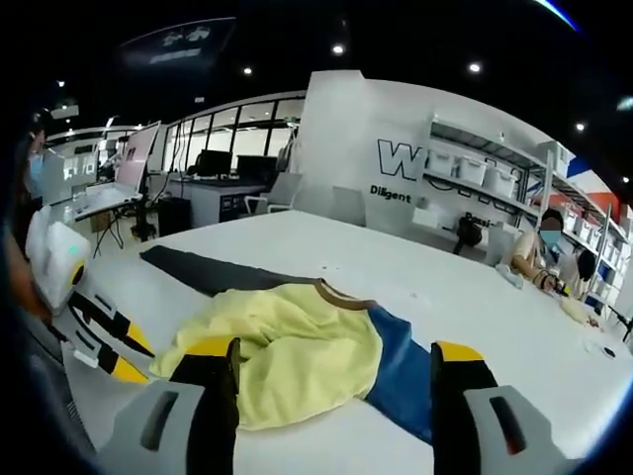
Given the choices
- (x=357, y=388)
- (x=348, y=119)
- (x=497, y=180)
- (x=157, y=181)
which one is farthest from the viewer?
(x=157, y=181)

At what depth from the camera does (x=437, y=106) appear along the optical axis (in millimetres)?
1971

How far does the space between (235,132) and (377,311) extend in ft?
15.550

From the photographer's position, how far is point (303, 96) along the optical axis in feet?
9.779

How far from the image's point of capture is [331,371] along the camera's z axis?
0.203 meters

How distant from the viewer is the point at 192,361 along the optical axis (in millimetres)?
66

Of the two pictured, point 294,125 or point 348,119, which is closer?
point 348,119

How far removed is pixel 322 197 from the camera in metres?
2.705

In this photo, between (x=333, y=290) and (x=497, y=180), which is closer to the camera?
(x=333, y=290)

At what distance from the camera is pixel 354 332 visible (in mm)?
304

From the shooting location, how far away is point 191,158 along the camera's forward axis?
14.332 feet

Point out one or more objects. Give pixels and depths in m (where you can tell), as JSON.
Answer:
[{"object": "blue strip", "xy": [400, 371], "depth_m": 0.241}, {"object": "garment", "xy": [298, 346], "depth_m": 0.217}, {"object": "table", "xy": [446, 288], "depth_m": 0.525}, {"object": "seated person", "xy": [544, 251]}, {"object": "dark strip", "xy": [208, 273], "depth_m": 0.384}]

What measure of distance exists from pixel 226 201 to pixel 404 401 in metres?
2.287

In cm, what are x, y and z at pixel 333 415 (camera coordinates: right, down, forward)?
(0.5, 18.1, 17.3)

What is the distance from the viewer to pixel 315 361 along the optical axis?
0.673 ft

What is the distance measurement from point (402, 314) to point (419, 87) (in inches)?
117.26

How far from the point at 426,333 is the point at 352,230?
697mm

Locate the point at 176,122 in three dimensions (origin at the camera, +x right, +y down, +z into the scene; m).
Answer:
(-4.626, -3.813, 4.178)
